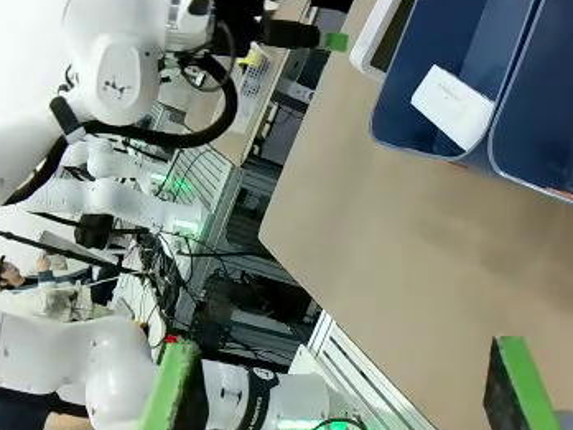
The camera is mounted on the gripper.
> Estimate the camera's range to the point at (537, 247).
A: 973 mm B: 1926 mm C: 3812 mm D: 492 mm
D: 492 mm
> The point at (280, 331) and the point at (493, 249): which one is nearer to the camera?
A: the point at (280, 331) B: the point at (493, 249)
B: the point at (493, 249)
> How far is the point at (190, 310) from the point at (493, 249)?
A: 161 mm B: 348 mm C: 754 mm D: 1633 mm
D: 1633 mm
> Camera distance of the point at (15, 48)?
A: 1197 mm B: 2156 mm C: 665 mm D: 3880 mm
D: 3880 mm
> Given 400 mm, is the point at (297, 38) nearer the camera than that?
A: Yes B: No
B: No
> the camera and the point at (481, 285) more than 870 mm apart?
A: No B: Yes
A: No
